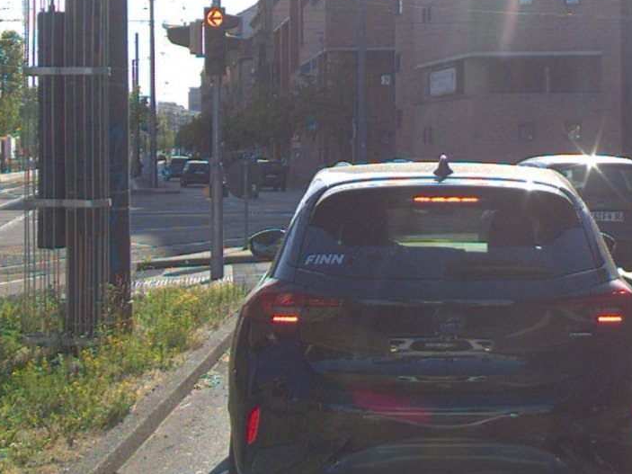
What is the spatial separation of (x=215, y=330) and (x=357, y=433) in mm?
6795

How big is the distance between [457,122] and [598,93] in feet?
25.9

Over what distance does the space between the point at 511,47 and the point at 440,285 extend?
69.7 metres

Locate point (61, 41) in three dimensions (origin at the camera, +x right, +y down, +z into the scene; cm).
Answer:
(-181, -134, 1058)

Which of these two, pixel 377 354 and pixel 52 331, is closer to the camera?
pixel 377 354

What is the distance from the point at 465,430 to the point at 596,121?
69801mm

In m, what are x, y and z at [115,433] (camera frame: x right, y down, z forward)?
(-1.01, 0.95, 7.61)

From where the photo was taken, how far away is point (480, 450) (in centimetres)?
555

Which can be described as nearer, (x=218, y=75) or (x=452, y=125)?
(x=218, y=75)

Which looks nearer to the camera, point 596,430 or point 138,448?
point 596,430

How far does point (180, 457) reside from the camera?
749cm

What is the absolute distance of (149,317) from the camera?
515 inches

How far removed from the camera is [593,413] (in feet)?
17.1

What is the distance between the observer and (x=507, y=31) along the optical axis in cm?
7371

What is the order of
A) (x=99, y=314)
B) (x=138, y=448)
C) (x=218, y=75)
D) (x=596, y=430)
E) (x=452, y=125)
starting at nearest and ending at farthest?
(x=596, y=430) < (x=138, y=448) < (x=99, y=314) < (x=218, y=75) < (x=452, y=125)

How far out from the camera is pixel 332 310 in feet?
17.5

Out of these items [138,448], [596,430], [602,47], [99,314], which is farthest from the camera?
[602,47]

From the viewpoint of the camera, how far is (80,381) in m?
9.39

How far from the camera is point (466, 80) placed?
75.8 meters

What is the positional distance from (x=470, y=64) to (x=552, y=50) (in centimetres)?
454

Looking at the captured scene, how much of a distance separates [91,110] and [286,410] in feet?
18.0

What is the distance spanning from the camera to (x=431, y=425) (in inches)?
207

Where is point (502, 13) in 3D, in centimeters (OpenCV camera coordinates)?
(956, -1092, 7366)
